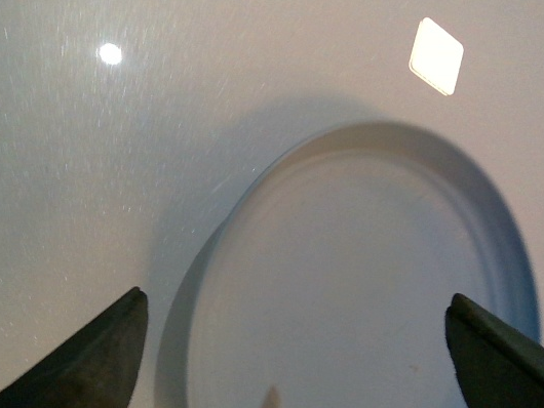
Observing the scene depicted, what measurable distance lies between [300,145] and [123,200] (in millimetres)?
83

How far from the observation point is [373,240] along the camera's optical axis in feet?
0.667

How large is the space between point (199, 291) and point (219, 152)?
60 millimetres

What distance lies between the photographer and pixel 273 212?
18.0cm

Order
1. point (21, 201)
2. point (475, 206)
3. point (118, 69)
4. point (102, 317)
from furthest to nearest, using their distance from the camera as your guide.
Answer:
point (475, 206)
point (118, 69)
point (21, 201)
point (102, 317)

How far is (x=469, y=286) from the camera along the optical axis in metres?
0.230

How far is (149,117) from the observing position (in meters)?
0.166

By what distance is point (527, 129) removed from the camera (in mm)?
290

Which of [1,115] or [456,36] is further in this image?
[456,36]

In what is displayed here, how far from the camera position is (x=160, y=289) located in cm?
15.6

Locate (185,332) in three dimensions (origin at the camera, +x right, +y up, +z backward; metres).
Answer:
(-0.034, -0.050, -0.157)

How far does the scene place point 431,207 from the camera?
0.225m

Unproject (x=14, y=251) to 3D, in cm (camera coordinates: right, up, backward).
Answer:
(-8.9, -1.7, -13.8)

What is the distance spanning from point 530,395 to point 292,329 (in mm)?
110

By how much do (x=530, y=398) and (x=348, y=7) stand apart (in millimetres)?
205

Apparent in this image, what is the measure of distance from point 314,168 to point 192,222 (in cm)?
6.3

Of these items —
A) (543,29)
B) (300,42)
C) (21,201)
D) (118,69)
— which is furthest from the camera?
(543,29)

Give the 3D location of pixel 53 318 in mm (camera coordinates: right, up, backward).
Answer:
(-77, -41, -140)

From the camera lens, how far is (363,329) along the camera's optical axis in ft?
0.636

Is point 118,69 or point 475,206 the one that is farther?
point 475,206

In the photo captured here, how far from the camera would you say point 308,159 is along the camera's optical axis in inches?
7.58

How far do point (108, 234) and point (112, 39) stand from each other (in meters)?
0.078

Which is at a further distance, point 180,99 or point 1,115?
point 180,99
